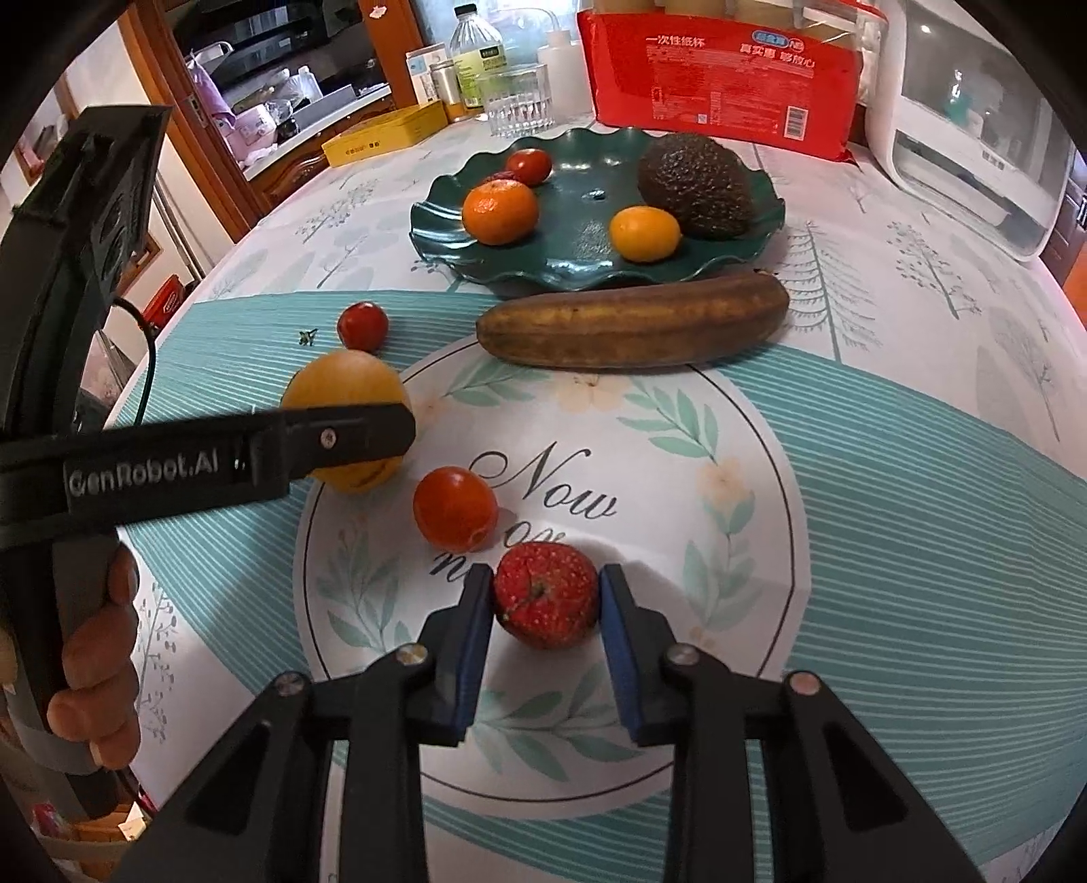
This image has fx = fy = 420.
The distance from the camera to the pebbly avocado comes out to 17 centimeters.
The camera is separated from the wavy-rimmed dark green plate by 22 centimeters.
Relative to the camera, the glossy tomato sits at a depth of 13 centimeters.
